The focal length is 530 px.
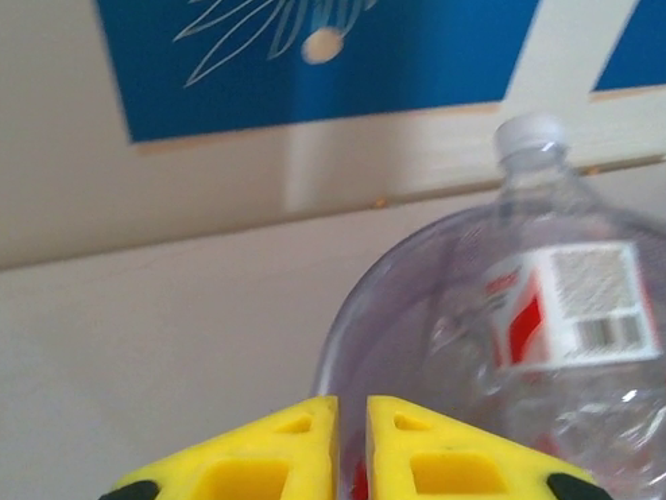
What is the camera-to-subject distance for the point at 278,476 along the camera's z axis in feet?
0.239

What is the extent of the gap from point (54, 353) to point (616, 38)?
68.4 cm

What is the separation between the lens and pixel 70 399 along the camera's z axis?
1.576ft

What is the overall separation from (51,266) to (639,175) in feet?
2.535

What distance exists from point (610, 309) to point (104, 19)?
41.6cm

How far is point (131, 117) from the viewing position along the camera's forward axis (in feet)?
1.613

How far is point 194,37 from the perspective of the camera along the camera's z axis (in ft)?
1.476

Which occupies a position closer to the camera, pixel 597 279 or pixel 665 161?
pixel 597 279

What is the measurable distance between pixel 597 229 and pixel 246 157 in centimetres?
40.9

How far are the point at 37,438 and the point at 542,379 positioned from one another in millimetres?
426

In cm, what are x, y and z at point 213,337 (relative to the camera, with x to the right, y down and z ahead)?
(-11.8, 8.6, 53.1)

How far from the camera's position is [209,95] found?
49.8cm

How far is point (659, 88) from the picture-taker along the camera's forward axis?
673 millimetres

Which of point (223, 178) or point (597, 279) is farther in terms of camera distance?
point (223, 178)

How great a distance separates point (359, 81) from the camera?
53.4cm

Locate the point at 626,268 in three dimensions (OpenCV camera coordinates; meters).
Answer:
(0.124, 0.008, 0.220)

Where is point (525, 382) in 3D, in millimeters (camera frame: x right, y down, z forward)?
(80, 55, 222)

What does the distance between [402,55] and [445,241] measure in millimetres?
313

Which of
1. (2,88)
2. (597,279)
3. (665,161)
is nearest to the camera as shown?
(597,279)

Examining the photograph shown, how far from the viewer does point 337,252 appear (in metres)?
0.611

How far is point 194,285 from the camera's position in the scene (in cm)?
56.8

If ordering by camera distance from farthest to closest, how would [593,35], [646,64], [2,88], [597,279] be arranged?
[646,64], [593,35], [2,88], [597,279]

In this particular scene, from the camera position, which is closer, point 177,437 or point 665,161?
point 177,437
